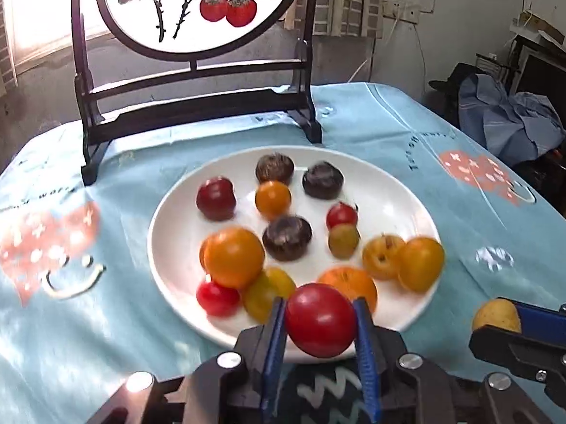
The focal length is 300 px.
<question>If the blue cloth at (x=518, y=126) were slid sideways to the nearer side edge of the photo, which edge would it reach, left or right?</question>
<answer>Right.</answer>
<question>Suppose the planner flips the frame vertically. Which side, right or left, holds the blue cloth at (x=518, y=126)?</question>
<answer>Right.</answer>
